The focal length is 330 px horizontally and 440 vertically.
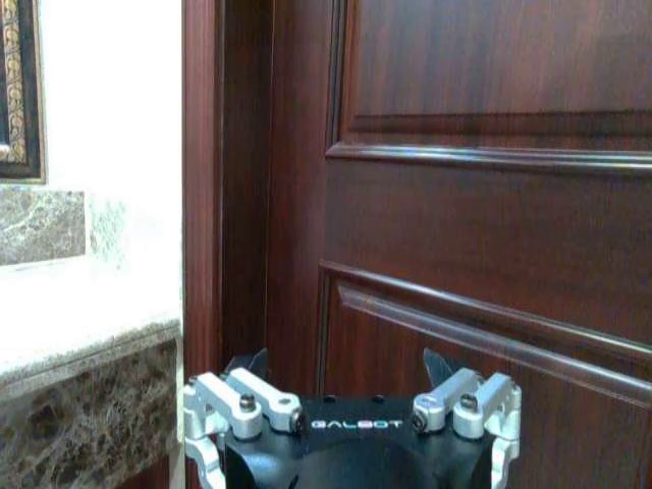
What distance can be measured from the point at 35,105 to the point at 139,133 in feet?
0.691

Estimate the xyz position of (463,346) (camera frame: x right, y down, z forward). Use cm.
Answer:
(16.0, 8.4, 39.1)

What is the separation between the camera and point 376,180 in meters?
0.441

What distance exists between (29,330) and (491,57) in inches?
24.15

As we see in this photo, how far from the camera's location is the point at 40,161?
633 mm

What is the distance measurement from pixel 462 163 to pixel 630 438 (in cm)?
25.6

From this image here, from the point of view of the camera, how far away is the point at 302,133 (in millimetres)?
501

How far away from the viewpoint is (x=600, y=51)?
305 millimetres

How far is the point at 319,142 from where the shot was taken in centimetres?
48.6

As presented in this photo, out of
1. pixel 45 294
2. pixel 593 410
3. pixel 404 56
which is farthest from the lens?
pixel 45 294

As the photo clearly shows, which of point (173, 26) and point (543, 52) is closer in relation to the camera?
point (543, 52)

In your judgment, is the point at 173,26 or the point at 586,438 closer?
the point at 586,438

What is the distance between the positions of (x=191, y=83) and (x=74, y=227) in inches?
16.84

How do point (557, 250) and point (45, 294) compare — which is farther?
point (45, 294)

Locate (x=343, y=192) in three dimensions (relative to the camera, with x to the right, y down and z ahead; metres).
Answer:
(0.022, -0.064, 0.469)

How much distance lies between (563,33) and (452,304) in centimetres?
23.4

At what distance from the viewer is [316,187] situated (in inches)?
19.48

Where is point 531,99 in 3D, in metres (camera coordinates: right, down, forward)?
(0.210, -0.119, 0.338)

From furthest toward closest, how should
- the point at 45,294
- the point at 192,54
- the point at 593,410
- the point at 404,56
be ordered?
the point at 45,294, the point at 192,54, the point at 404,56, the point at 593,410

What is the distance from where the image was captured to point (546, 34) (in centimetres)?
32.7

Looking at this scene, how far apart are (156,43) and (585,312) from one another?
671 millimetres

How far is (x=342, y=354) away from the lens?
48.9 centimetres

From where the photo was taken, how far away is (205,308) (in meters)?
0.498
